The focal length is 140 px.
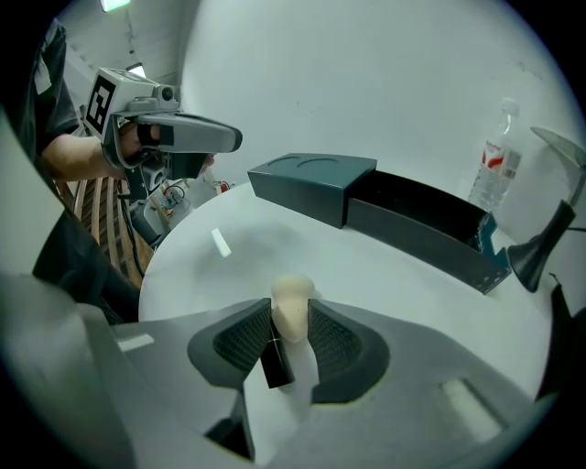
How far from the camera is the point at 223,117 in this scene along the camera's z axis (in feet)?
2.66

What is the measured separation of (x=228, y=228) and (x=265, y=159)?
0.60 meters

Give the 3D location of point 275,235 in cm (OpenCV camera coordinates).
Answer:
(-2.6, 0.6, 22.8)

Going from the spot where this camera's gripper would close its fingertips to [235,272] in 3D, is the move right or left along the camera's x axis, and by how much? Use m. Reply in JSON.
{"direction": "left", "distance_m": 0.072}

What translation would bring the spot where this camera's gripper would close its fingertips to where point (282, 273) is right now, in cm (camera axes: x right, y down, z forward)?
(-0.3, 0.0, 6.6)

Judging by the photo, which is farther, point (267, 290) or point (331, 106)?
point (331, 106)

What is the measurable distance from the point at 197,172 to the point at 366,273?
251 millimetres

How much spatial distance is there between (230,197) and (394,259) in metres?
0.42

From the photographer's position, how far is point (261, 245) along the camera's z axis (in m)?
0.22

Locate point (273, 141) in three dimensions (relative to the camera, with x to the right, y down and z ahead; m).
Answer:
(-0.081, -0.423, 0.576)

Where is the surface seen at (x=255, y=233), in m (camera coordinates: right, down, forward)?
(-0.062, 0.002, 0.244)

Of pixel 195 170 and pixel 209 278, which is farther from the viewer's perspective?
pixel 209 278

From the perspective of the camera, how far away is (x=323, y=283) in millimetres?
151

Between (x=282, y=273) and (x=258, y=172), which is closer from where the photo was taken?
(x=282, y=273)

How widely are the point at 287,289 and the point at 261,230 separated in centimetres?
14.5

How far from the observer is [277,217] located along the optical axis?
0.27 meters

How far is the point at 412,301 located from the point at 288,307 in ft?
0.42

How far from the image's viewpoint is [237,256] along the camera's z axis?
0.21 m

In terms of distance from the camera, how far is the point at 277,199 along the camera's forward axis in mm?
286

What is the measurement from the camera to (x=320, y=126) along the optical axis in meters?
0.37

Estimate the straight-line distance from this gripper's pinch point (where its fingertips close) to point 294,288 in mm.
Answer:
21

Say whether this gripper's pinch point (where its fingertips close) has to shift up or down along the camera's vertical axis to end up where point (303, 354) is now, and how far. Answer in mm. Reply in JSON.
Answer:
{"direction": "down", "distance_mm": 58}

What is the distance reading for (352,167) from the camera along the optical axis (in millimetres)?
211

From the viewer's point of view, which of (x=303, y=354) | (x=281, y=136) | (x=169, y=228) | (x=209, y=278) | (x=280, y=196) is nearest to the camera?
(x=303, y=354)

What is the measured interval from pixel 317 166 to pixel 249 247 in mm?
190

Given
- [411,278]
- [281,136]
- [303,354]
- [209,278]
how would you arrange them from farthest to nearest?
1. [281,136]
2. [209,278]
3. [411,278]
4. [303,354]

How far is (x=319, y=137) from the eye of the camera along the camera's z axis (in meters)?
0.39
